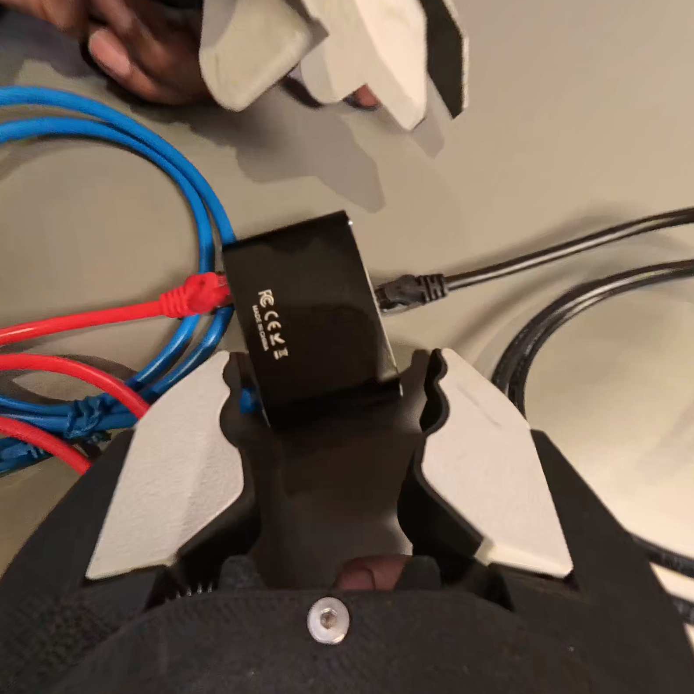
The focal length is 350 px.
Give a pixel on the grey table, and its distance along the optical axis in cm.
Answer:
(553, 91), 17.7 cm

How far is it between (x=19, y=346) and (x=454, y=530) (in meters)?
0.191

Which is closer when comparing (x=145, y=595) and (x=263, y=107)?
(x=145, y=595)

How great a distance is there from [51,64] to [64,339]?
0.470 feet

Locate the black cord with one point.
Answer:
(597,240)

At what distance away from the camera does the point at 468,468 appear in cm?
7.7

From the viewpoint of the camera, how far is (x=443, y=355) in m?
0.120

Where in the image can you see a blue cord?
[121, 137]

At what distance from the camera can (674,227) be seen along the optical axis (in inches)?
6.34

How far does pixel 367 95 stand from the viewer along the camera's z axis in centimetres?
16.6

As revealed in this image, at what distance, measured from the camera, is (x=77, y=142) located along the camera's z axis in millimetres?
175

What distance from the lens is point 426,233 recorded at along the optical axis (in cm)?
16.2

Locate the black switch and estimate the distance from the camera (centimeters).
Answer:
(312, 314), 12.9 centimeters

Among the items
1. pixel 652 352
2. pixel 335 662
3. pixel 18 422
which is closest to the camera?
pixel 335 662

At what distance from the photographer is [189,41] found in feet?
0.489

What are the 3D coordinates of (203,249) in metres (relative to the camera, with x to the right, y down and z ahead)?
(-0.063, -0.041, 0.155)

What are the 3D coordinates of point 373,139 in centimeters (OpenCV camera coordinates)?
(1.2, -9.5, 17.4)

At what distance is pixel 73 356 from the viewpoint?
0.151 metres

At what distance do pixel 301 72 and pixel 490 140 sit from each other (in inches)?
3.77

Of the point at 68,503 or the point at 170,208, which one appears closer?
the point at 68,503

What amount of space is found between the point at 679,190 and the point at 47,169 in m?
0.288

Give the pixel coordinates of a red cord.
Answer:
[52,324]
